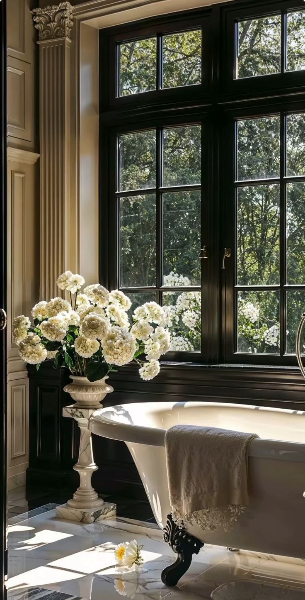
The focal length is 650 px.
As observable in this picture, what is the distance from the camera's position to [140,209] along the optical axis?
4031 mm

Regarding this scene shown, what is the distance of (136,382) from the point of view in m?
3.82

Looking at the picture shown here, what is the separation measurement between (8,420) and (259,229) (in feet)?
6.02

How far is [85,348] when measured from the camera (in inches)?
124

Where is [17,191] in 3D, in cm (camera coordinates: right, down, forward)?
(-83, -67, 398)

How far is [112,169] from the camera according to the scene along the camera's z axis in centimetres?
414

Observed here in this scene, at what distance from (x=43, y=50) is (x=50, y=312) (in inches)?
71.0

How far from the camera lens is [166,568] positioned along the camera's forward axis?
2.61 meters

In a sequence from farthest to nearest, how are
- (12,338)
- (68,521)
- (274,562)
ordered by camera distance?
1. (12,338)
2. (68,521)
3. (274,562)

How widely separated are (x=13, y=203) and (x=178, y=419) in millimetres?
1717

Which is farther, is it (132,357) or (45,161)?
(45,161)

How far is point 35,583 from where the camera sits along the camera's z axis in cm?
260

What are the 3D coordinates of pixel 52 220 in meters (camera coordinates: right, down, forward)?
(-0.62, -0.49, 4.02)

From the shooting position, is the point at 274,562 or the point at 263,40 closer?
the point at 274,562

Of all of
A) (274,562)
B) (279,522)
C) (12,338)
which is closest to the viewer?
(279,522)

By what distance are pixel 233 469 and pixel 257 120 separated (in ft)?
6.90

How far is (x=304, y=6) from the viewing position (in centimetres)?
347

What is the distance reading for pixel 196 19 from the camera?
3814mm

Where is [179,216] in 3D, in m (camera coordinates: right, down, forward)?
(0.16, -0.50, 3.88)

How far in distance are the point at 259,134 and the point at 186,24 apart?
0.84 m

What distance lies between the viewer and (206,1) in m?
3.71

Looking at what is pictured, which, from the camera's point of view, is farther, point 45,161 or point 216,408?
point 45,161

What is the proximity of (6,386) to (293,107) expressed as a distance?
2.44 m
